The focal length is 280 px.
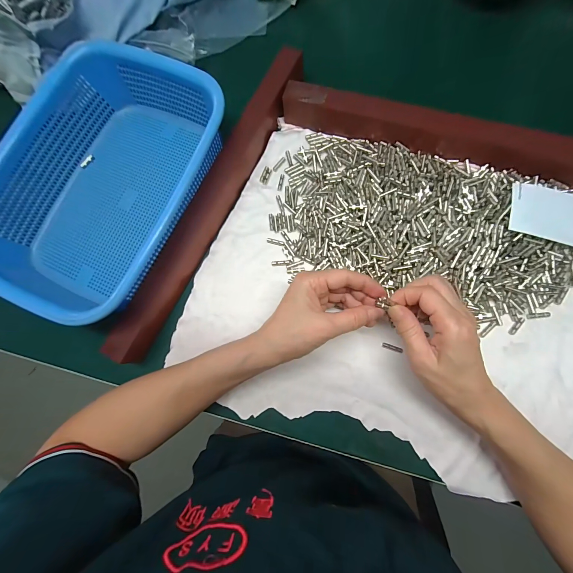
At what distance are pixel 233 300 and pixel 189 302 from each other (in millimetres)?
52

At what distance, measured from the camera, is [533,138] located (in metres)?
0.287

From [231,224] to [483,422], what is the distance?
308mm

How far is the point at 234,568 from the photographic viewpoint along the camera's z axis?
0.147 m

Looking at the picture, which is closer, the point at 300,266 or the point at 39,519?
the point at 39,519

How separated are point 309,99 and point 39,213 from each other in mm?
348

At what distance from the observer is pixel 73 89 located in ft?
1.045

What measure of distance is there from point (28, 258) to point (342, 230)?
368 mm

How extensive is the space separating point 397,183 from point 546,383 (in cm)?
25.0

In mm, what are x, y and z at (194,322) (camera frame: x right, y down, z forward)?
(-102, 40, 308)

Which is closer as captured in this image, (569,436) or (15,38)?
(569,436)

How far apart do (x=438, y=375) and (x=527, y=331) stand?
13.8 centimetres

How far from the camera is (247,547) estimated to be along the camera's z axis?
0.157 m

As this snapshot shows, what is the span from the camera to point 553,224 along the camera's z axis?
288 millimetres

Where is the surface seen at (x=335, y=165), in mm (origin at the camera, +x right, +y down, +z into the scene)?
(59, -145, 331)

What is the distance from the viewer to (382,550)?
0.572 ft

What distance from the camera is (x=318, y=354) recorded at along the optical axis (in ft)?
0.948

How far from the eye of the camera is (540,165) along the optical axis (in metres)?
0.296

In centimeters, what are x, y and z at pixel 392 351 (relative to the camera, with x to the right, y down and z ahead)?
(10.9, 6.7, 28.6)

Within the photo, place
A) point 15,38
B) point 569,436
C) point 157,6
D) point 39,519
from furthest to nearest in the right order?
point 157,6
point 15,38
point 569,436
point 39,519

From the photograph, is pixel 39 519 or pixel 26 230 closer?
pixel 39 519

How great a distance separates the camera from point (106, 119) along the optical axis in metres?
0.362

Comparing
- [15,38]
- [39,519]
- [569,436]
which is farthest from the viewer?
[15,38]
